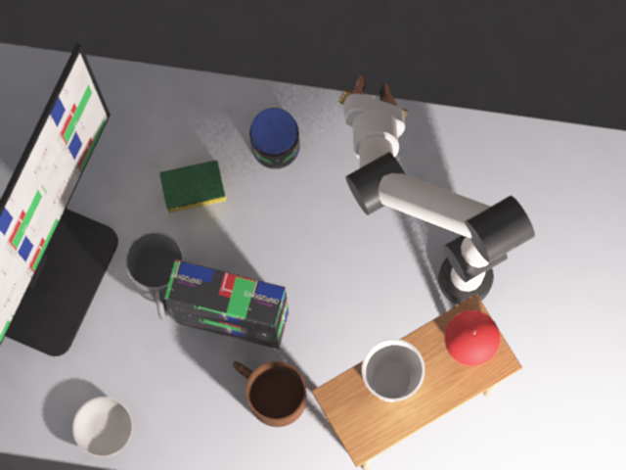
> camera to point [39, 249] distance pls
257cm
> Distance of the monitor at [41, 226] relative to the mug at [153, 265]?
22cm
> Where along the depth axis is the cup at [393, 369], counting from the camera?
240cm
